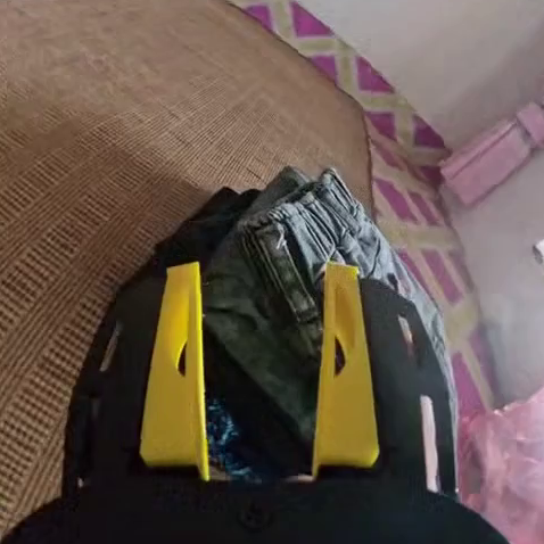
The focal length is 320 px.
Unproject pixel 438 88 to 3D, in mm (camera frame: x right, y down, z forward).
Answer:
(1165, -1254, 1837)

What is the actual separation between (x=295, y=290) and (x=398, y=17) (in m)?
2.213

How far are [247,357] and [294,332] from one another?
5.3 centimetres

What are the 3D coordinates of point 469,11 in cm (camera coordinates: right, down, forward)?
(129.8, -165.7, 142.3)

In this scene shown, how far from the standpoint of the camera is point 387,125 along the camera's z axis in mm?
2100

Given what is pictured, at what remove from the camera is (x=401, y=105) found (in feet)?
6.503

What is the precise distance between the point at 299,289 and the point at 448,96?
2327mm

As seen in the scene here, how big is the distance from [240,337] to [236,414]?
0.072m

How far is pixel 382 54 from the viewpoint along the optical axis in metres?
1.764

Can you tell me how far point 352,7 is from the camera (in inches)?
62.59

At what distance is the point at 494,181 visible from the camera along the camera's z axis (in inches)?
73.09

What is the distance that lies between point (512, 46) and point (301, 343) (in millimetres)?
2557

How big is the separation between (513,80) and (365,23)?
1.133 metres

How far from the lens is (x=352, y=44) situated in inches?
69.34

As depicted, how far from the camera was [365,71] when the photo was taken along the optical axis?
1870 millimetres

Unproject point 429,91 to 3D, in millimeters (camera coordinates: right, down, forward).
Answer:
(1106, -1237, 1872)

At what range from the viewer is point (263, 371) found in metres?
0.281

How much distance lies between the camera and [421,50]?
5.549 ft
